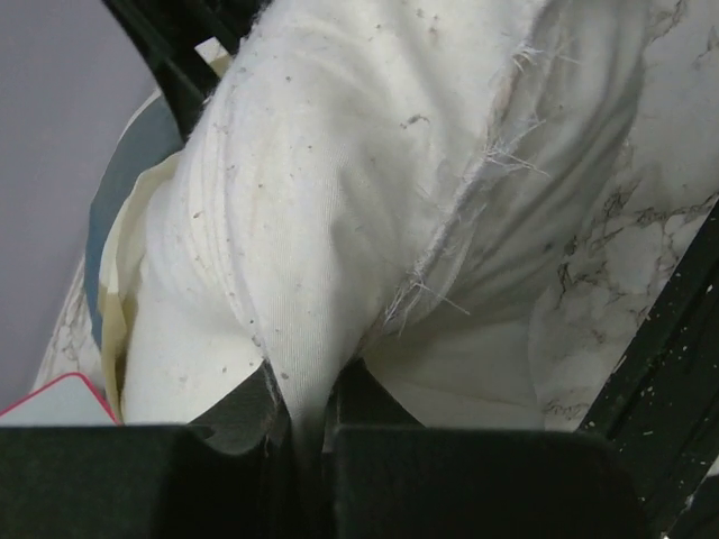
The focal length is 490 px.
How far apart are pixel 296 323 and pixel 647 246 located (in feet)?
1.24

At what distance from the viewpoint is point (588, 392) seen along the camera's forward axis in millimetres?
400

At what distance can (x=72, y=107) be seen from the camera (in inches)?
26.09

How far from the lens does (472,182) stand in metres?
0.12

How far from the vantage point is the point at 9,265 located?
0.69 meters

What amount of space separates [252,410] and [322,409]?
0.042ft

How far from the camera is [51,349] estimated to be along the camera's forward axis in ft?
2.56

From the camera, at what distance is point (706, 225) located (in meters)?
0.38

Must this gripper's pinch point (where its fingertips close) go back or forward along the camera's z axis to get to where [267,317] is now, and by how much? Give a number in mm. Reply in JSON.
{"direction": "back", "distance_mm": 35}

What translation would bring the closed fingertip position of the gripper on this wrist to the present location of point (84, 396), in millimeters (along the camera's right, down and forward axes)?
(-370, 157, 507)

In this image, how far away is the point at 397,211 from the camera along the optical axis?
0.12 m

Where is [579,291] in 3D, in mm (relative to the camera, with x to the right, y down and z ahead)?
(185, 19, 414)

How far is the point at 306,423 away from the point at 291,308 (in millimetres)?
38

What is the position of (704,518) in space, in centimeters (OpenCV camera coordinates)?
(24.7, 17.8, 35.0)

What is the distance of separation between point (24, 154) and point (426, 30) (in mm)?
705

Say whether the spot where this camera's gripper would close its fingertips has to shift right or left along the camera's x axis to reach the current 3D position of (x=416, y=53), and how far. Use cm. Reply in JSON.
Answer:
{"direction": "right", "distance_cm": 2.7}

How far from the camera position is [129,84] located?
71.2 cm

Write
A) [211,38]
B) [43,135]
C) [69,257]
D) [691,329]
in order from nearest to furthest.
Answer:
[211,38] < [691,329] < [43,135] < [69,257]

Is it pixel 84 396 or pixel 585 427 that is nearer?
pixel 585 427

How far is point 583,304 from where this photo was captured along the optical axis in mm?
411

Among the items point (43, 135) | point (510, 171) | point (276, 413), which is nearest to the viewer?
point (276, 413)

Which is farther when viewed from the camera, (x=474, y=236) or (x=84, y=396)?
(x=84, y=396)

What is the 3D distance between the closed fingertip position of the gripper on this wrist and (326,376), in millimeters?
52

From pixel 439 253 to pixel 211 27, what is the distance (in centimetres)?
20.3

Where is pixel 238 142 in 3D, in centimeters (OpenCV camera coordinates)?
(-3.4, -3.6, 13.7)

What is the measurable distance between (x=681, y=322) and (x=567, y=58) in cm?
32.6

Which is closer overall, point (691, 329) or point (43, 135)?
point (691, 329)
